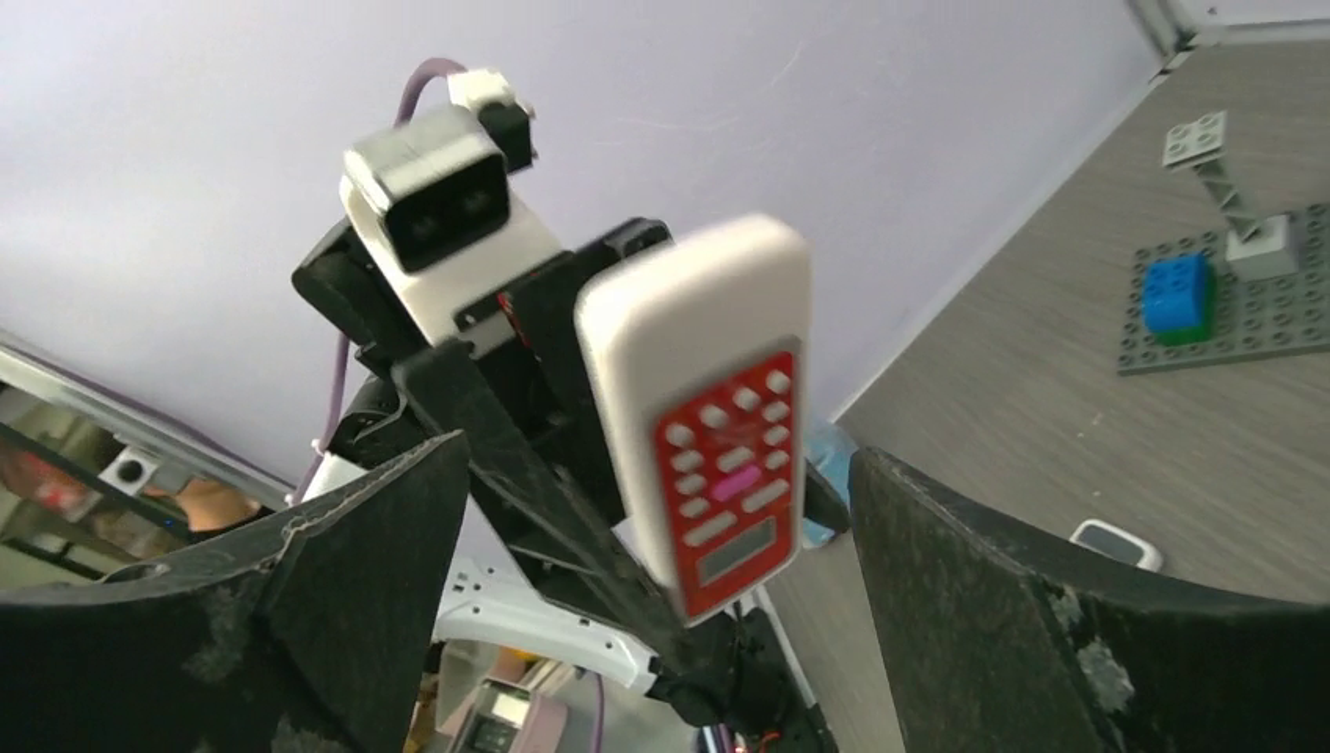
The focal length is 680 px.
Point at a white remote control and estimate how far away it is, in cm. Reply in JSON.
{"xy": [695, 314], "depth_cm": 14.0}
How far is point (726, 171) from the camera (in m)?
0.723
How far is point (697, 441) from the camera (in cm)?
16.2
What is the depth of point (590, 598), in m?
0.229
